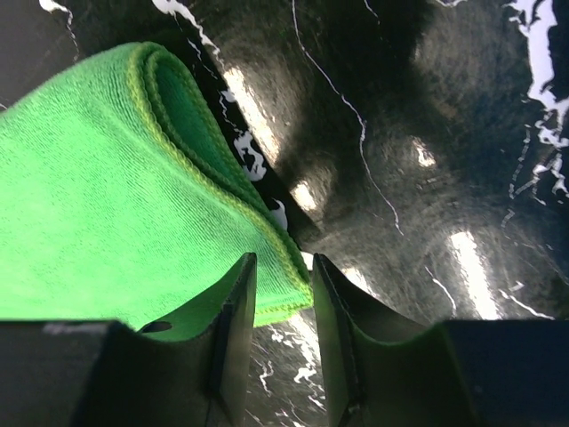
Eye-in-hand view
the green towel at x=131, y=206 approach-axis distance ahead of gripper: 1.8cm
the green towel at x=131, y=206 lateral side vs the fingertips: Left
